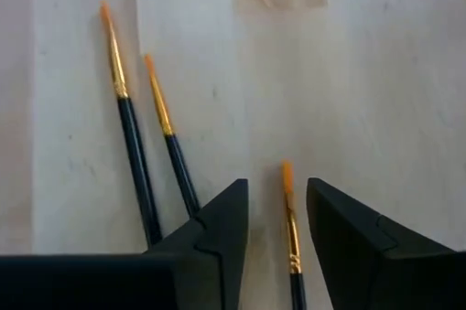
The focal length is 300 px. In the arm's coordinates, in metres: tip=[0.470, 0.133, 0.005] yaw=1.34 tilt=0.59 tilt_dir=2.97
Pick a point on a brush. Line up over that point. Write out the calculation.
Brush: pixel (289, 228)
Spot straight below the gripper: (283, 194)
Gap right in the image ~ 0.002 m
Gap up in the image ~ -0.013 m
Image right, in the arm's axes = (cos(yaw), sin(yaw)) = (cos(1.34), sin(1.34)) = (0.229, 0.973)
Image up, in the arm's axes = (-sin(yaw), cos(yaw)) = (-0.973, 0.229)
Move = gap right * image right + gap up * image up = 0.002 * (0.229, 0.973) + (-0.013) * (-0.973, 0.229) = (0.013, -0.001) m
Target = tip + move = (0.470, 0.133) + (0.013, -0.001) = (0.483, 0.132) m
Length of the move = sqrt(0.013**2 + (-0.001)**2) = 0.013 m
Lined up before moving (within 0.02 m)? 0.013 < 0.02, so yes
